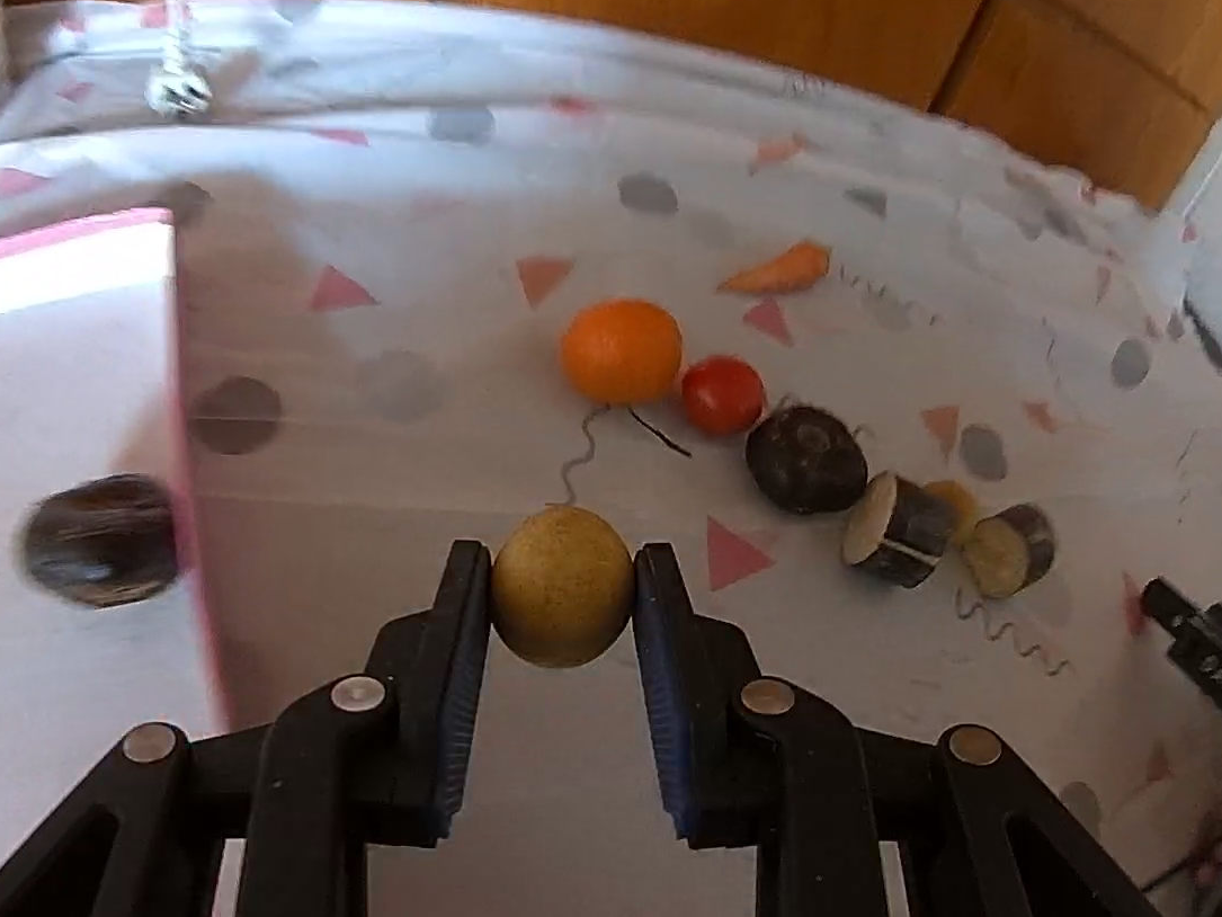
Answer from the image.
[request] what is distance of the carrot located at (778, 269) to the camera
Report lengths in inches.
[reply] approximately 12.0 in
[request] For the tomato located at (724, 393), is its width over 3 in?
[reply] no
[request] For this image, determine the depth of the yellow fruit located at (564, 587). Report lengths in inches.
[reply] approximately 4.0 in
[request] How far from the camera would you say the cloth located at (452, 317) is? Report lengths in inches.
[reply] approximately 10.0 in
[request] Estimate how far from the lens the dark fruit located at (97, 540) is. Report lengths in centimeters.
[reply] approximately 13.6 cm
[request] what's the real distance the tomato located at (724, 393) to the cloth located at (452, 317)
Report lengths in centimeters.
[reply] approximately 10.3 cm
